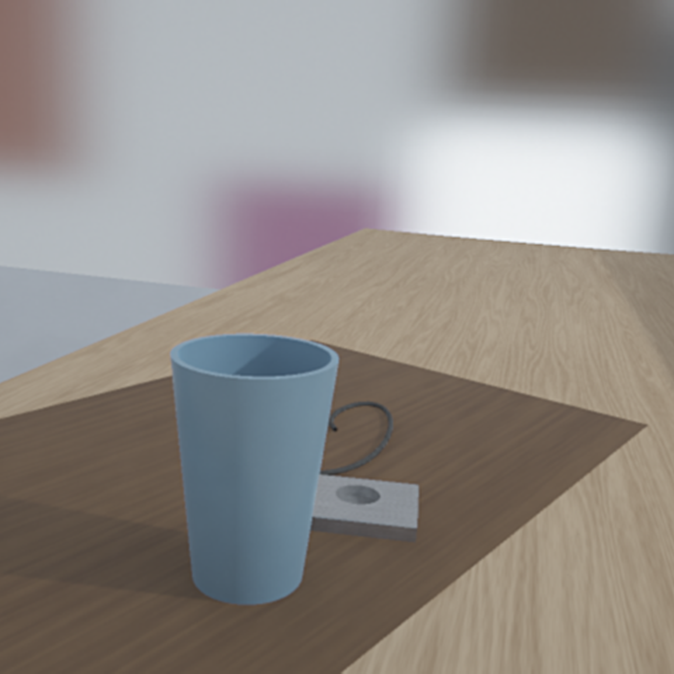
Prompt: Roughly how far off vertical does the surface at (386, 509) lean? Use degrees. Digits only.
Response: 90

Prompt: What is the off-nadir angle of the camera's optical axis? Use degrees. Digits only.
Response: 76

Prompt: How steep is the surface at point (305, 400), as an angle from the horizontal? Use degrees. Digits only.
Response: 84

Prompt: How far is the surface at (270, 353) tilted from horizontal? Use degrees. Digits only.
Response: 84

